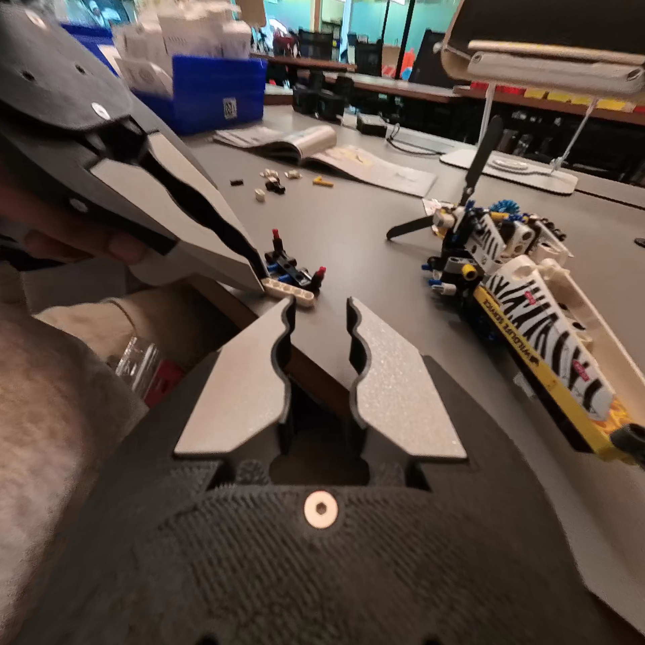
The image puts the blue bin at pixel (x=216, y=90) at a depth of 485 millimetres.
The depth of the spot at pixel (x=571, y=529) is 106 millimetres.
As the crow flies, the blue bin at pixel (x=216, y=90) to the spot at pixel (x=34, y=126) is 521 millimetres.
